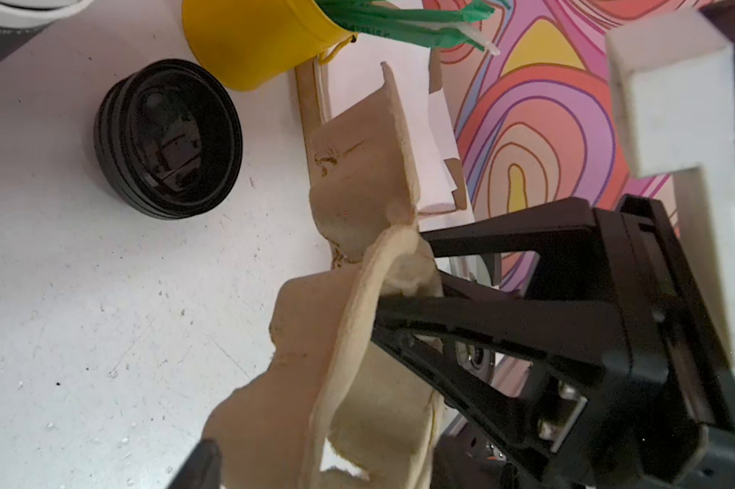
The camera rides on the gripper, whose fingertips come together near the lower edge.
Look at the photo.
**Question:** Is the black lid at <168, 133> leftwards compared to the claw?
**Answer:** Yes

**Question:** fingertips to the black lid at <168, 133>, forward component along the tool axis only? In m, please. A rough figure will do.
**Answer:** 0.23 m.

